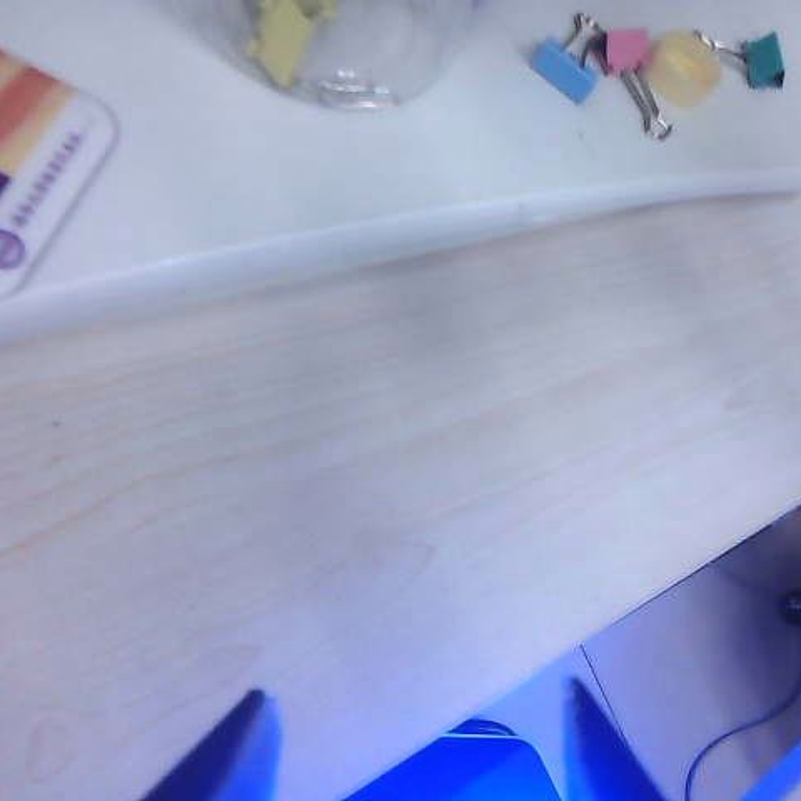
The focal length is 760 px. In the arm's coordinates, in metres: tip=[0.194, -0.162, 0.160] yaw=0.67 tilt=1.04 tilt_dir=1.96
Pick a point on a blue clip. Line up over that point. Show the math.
Blue clip: at (566, 70)
Where the gripper would land: (223, 749)
Error right in the picture ≈ 0.074 m
Error up in the picture ≈ 0.244 m
Picture right, in the arm's axes = (cos(yaw), sin(yaw)) = (cos(0.67), sin(0.67)) = (0.784, 0.621)
Picture up, in the arm's axes = (-sin(yaw), cos(yaw)) = (-0.621, 0.784)
Move = error right · picture right + error up · picture up = 0.074 · (0.784, 0.621) + 0.244 · (-0.621, 0.784) = (-0.094, 0.237) m
Target = tip + move = (0.194, -0.162) + (-0.094, 0.237) = (0.100, 0.075) m
Length of the move = √((-0.094)² + 0.237²) = 0.255 m
Lined up before moving (within 0.02 m)? 0.255 ≥ 0.02, so no
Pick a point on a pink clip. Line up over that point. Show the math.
Pink clip: at (624, 42)
Where the gripper would land: (223, 749)
Error right in the picture ≈ 0.102 m
Error up in the picture ≈ 0.272 m
Picture right, in the arm's axes = (cos(yaw), sin(yaw)) = (cos(0.67), sin(0.67)) = (0.784, 0.621)
Picture up, in the arm's axes = (-sin(yaw), cos(yaw)) = (-0.621, 0.784)
Move = error right · picture right + error up · picture up = 0.102 · (0.784, 0.621) + 0.272 · (-0.621, 0.784) = (-0.089, 0.277) m
Target = tip + move = (0.194, -0.162) + (-0.089, 0.277) = (0.105, 0.115) m
Length of the move = √((-0.089)² + 0.277²) = 0.291 m
Lined up before moving (within 0.02 m)? 0.291 ≥ 0.02, so no
